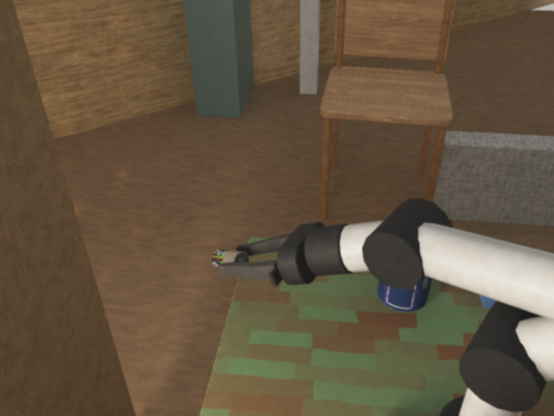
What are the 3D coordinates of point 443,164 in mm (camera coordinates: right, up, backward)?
(596, 156, -1879)

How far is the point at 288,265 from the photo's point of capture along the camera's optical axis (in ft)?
2.022

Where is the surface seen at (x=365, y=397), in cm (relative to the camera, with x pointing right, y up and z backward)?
(10.9, -23.2, -64.8)

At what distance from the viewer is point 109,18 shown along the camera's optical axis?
2.462 m

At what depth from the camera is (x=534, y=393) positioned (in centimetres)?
44.7

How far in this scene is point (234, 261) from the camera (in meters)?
0.695

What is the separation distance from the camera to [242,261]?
70.2cm

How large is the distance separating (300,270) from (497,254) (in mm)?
225

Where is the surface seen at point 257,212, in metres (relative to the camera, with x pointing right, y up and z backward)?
(-0.075, -0.019, -2.080)

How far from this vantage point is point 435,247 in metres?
0.524

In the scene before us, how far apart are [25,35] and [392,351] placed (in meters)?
2.209

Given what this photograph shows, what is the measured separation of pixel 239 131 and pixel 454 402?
2.154 m

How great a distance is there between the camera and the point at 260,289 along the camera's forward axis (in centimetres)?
80.4

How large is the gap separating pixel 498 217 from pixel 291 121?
3.798 ft

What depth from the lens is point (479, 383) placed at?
48.3 centimetres

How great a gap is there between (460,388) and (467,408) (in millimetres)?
120

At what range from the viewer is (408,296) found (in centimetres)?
73.5
